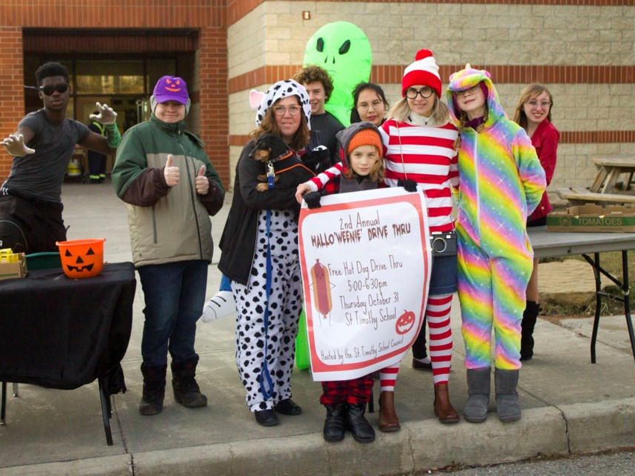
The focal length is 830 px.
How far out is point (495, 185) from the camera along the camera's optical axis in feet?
14.6

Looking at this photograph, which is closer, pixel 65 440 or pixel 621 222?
pixel 65 440

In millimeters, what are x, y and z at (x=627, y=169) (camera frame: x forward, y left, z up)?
(11777, -4387, 963)

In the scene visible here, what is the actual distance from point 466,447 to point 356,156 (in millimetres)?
1665

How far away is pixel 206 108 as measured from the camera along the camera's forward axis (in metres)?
16.0

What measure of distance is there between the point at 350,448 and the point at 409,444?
1.08 ft

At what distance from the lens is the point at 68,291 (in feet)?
13.6

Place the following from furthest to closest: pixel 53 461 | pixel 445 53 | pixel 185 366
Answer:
pixel 445 53, pixel 185 366, pixel 53 461

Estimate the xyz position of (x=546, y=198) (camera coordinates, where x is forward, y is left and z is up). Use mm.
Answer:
(5670, -1562, 271)

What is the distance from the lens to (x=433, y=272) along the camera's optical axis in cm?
449

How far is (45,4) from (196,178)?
485 inches

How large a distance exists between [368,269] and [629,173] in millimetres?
10642

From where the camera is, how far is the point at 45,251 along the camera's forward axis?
516cm

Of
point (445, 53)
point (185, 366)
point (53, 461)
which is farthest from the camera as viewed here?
point (445, 53)

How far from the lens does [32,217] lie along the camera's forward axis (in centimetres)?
510

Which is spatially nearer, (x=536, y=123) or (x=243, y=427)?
(x=243, y=427)

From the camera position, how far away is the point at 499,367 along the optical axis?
15.2ft

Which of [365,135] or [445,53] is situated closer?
[365,135]

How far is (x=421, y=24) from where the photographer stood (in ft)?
43.2

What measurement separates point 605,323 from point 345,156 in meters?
3.44

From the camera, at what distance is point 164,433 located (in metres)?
4.42

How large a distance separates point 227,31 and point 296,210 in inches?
480

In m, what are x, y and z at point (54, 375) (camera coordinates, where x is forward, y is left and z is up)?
(4.16, 1.32, -0.69)
